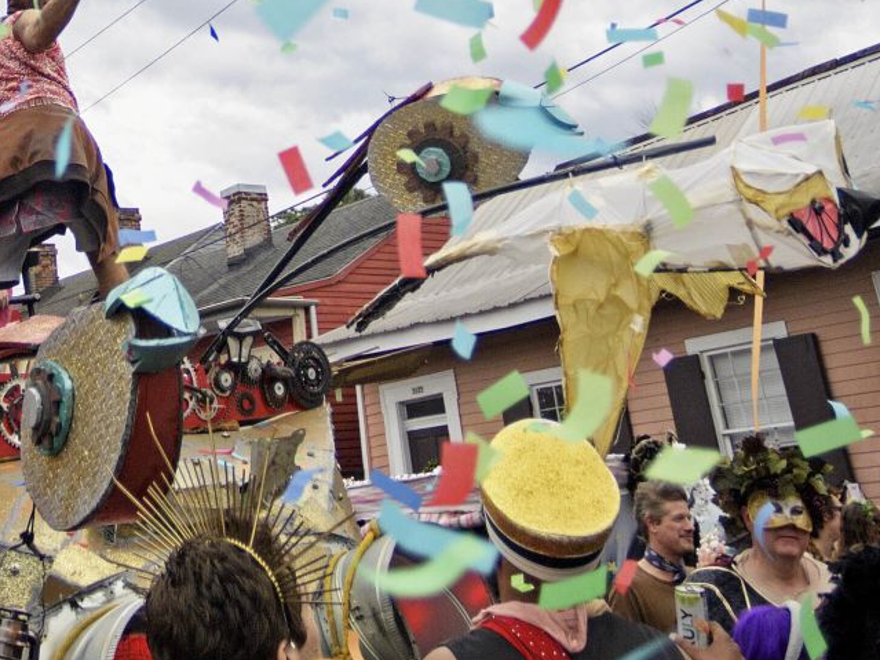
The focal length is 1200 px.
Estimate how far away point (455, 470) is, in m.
3.426
